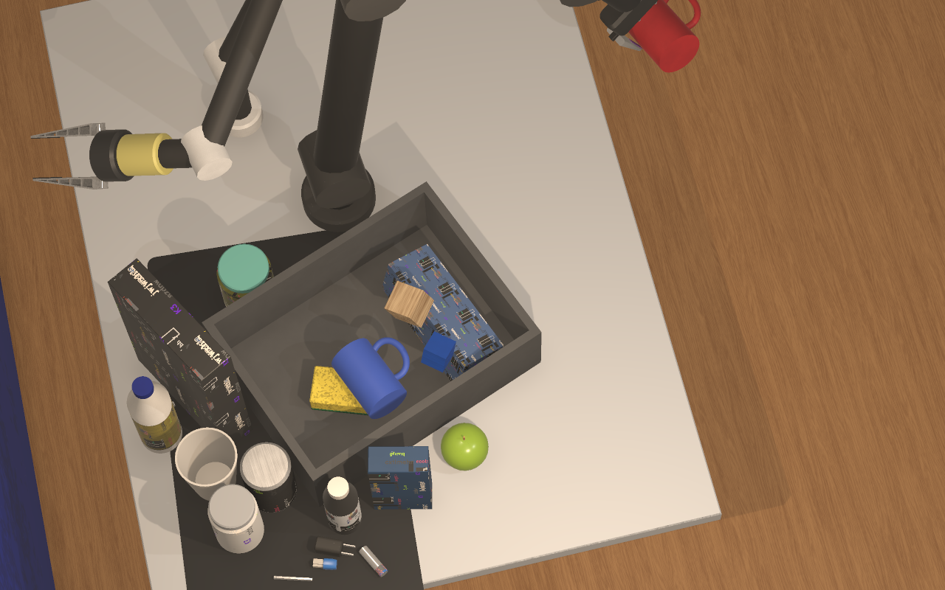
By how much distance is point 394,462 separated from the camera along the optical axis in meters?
3.396

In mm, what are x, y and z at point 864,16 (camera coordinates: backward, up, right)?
(-4554, 527, 741)

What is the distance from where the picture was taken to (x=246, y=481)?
11.336 ft

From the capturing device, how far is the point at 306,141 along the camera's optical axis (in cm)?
362.1

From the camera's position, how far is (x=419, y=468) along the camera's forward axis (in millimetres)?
3392

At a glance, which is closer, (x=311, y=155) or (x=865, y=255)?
(x=311, y=155)

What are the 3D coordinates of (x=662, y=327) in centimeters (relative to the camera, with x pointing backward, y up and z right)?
(-365.4, -5.0, 28.9)

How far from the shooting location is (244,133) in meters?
3.777

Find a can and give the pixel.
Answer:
(269, 476)

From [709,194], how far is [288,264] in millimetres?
1018

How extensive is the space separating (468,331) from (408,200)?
0.220m

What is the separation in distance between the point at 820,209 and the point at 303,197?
1129 mm

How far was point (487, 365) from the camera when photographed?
350.5cm

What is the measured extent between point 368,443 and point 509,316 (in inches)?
11.86

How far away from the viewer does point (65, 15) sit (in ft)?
12.746

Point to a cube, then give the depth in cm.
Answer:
(409, 304), 352.7 cm

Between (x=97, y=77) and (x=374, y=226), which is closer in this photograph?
(x=374, y=226)

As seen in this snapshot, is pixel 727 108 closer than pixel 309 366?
No

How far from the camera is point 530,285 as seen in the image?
12.091 feet
